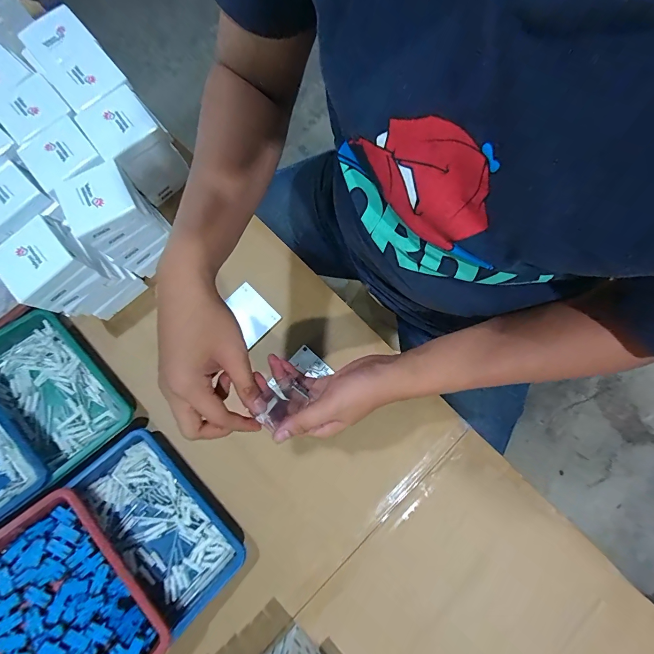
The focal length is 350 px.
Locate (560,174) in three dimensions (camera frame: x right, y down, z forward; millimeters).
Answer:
(134, -88, 201)

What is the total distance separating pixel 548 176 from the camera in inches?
8.09

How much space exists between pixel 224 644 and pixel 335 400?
0.406 metres

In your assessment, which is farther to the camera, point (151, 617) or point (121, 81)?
point (121, 81)

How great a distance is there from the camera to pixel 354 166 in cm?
33.8

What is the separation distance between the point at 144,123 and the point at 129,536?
564 mm

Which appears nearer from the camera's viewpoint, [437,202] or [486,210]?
[486,210]

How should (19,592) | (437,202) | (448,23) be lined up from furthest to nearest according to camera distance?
(19,592) → (437,202) → (448,23)

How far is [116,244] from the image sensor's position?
1.601 ft

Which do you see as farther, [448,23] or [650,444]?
[650,444]

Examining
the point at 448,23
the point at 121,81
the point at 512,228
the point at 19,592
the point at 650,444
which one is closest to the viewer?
the point at 448,23

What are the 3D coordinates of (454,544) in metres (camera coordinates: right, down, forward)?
(0.183, 0.312, 0.503)

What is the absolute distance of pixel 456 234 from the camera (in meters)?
0.280

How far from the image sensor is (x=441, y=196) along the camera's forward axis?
0.268 metres

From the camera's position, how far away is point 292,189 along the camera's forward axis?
1.950 ft

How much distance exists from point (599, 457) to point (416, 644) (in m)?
1.078

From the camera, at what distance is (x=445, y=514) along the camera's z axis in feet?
1.670

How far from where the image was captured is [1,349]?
0.527 metres

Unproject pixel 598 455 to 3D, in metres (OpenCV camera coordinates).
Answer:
(0.923, 0.435, 1.194)

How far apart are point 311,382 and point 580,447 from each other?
1242 mm

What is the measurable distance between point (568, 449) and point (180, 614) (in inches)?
50.15

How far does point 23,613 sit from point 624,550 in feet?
4.999

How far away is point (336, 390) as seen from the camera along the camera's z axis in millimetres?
341
